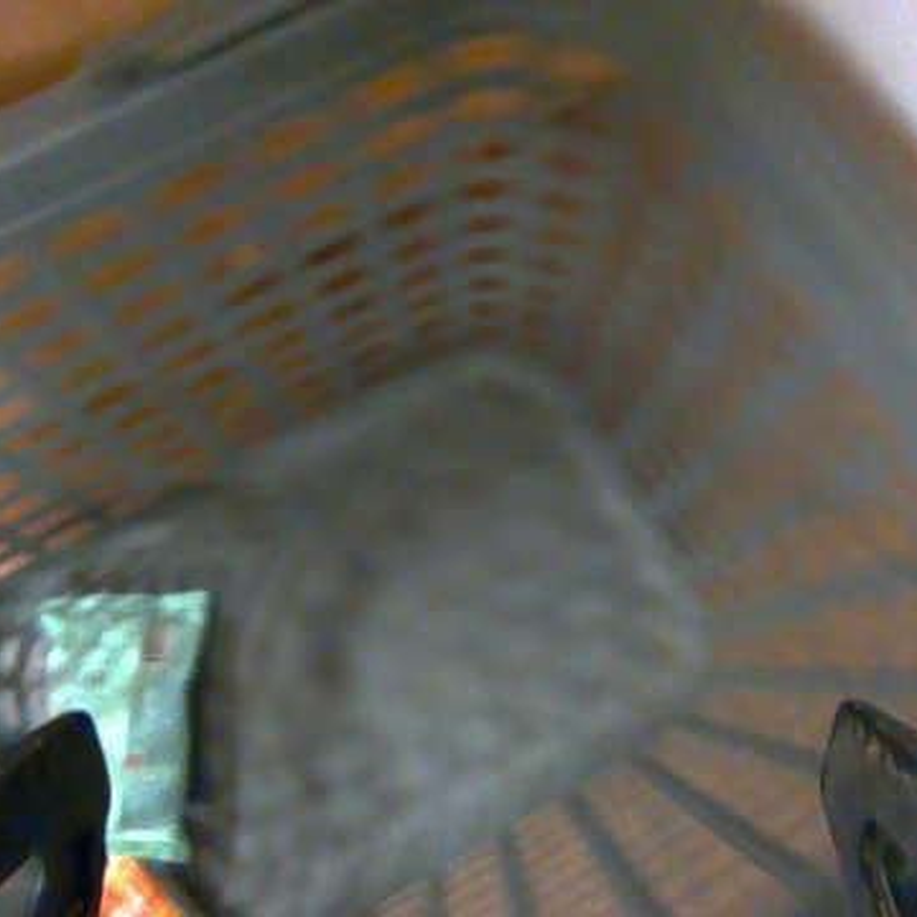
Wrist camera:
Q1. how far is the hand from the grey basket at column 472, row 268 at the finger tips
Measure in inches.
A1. Around 12.3 in

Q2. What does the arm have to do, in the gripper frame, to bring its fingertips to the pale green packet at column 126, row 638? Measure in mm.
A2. Left 180 mm, down 199 mm and forward 272 mm

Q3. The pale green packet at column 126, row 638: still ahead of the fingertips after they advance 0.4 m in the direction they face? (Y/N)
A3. N

